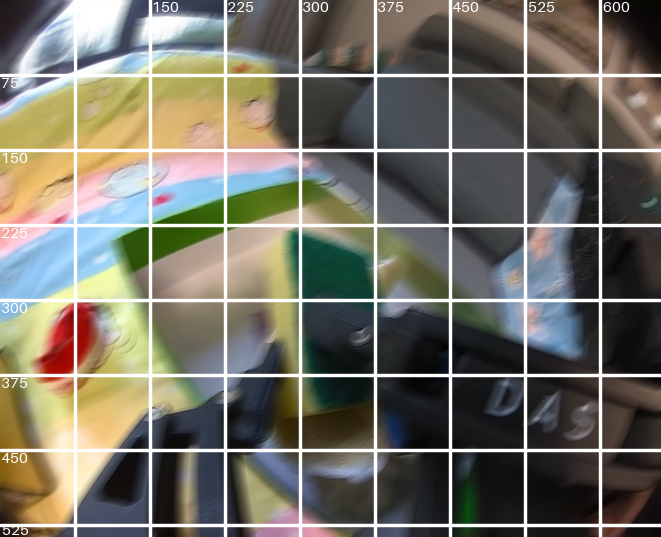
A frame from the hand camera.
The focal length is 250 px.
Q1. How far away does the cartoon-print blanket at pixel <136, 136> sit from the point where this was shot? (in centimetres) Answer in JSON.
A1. {"answer_cm": 27.4}

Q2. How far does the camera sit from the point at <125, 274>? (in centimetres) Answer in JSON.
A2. {"answer_cm": 10.2}

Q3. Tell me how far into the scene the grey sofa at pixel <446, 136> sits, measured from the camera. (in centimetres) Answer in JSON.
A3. {"answer_cm": 47.2}

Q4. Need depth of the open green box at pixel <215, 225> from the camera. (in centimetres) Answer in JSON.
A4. {"answer_cm": 18.1}

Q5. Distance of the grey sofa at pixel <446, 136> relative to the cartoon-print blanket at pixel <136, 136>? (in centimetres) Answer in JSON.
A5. {"answer_cm": 62.4}

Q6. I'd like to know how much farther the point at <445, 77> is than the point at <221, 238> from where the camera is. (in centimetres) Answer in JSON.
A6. {"answer_cm": 29.4}

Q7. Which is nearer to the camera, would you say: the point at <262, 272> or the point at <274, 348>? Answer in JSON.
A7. {"answer": "point at <274, 348>"}

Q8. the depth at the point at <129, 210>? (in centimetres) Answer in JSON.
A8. {"answer_cm": 21.7}

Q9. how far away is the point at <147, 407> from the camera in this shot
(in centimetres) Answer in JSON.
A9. {"answer_cm": 12.1}

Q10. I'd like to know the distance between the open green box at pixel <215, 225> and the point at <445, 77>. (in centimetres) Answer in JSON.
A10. {"answer_cm": 74.7}

